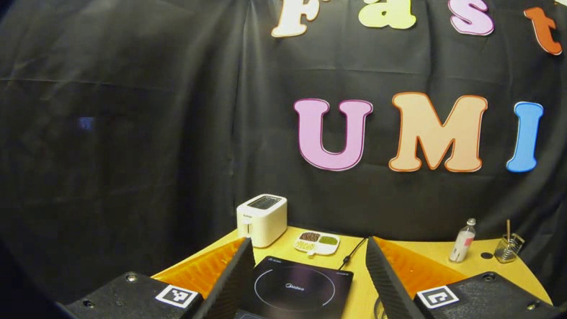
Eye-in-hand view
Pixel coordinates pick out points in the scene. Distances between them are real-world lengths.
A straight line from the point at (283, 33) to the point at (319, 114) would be 0.505 metres long.
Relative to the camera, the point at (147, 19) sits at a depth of 0.582 metres.
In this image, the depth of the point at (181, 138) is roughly 0.883 metres.
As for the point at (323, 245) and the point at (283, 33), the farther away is the point at (283, 33).
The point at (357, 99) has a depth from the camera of 0.814 metres.
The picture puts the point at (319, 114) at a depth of 0.914 metres.
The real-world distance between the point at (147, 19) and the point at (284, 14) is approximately 0.673 metres.
